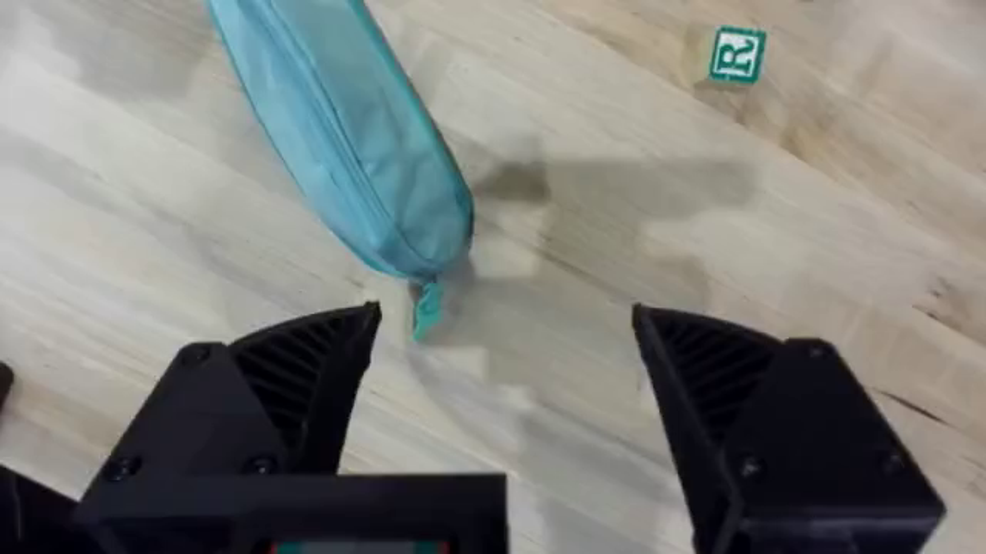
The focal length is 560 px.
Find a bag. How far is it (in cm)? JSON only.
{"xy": [355, 136], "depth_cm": 28.0}
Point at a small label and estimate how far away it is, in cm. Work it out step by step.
Pixel: (741, 43)
Endpoints: (713, 52), (762, 58)
Size in the image = √((762 - 713)² + (58 - 52)²) = 49 px
True size ≈ 2.9 cm
Depth = focal length · true size / size in the image = 560 · 2.9 / 49 = 33.1 cm
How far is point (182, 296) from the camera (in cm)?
37.9
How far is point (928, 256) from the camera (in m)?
0.37
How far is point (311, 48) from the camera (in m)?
0.28
